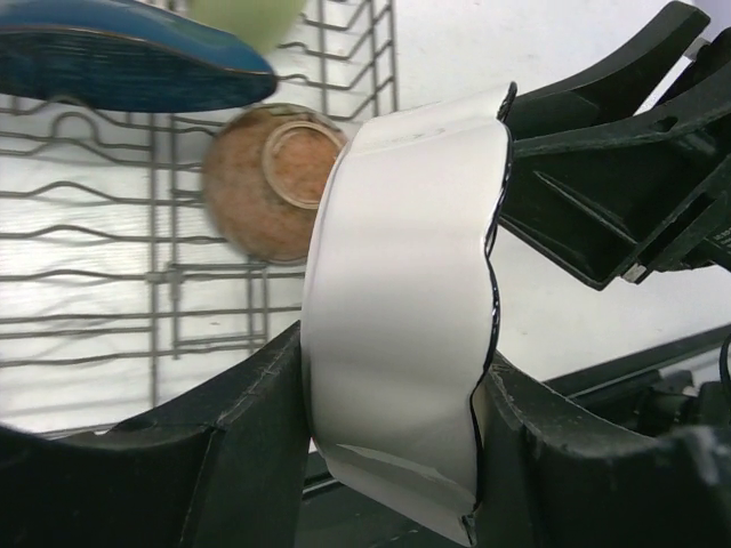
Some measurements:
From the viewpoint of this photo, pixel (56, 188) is 371 millimeters away.
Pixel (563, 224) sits 190 millimeters from the camera.
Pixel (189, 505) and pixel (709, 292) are 781 millimeters apart.
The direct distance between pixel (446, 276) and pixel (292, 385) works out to 43 millimeters.
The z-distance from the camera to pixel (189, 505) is 63 millimeters.
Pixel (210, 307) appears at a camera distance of 404 millimeters.
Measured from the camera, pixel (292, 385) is 115 millimeters away.
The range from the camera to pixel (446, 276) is 108 millimeters.
